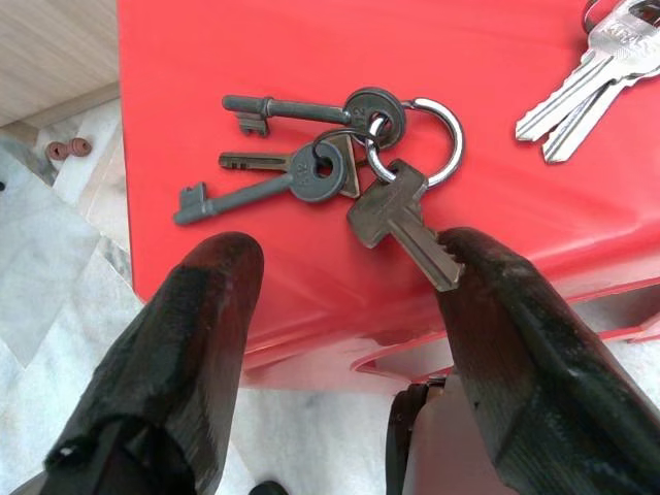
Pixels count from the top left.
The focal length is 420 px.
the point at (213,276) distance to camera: 7.1 cm
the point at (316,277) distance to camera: 12.6 cm
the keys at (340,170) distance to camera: 12.1 cm
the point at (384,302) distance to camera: 11.9 cm
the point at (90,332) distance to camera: 77.8 cm
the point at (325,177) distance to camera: 12.5 cm
